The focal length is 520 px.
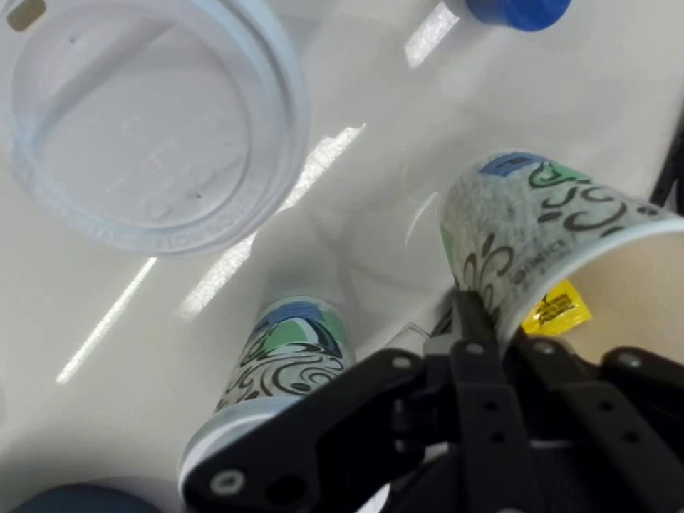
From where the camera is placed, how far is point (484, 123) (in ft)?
0.89

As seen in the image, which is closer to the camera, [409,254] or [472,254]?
[472,254]

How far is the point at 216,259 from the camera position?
310 millimetres

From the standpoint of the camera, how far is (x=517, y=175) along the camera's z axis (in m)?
0.18

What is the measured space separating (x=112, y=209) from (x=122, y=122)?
0.03m

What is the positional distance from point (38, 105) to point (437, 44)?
0.18m

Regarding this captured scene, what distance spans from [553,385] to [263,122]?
3.96 inches

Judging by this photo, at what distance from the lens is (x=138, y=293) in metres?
0.32

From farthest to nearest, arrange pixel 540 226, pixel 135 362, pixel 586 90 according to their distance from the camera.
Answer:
1. pixel 135 362
2. pixel 586 90
3. pixel 540 226

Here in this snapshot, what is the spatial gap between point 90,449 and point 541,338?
35.6cm

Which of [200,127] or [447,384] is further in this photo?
[200,127]

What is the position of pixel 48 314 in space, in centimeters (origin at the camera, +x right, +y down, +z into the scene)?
(-17.3, 3.5, 32.8)

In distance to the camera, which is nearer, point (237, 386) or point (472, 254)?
point (472, 254)

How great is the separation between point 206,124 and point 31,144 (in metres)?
0.05

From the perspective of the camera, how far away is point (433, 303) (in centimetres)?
32.5

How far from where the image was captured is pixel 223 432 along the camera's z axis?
0.21 meters

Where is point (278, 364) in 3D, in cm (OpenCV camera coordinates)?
(-2.9, 5.0, 24.7)

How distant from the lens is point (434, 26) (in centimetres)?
25.1

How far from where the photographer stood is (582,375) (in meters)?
0.11

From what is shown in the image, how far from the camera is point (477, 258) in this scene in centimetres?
16.4

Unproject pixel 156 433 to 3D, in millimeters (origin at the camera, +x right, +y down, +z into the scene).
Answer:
(-127, 122, 373)

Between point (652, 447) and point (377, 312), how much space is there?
0.25 metres

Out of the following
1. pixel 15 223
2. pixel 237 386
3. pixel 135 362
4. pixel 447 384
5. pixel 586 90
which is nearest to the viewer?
pixel 447 384
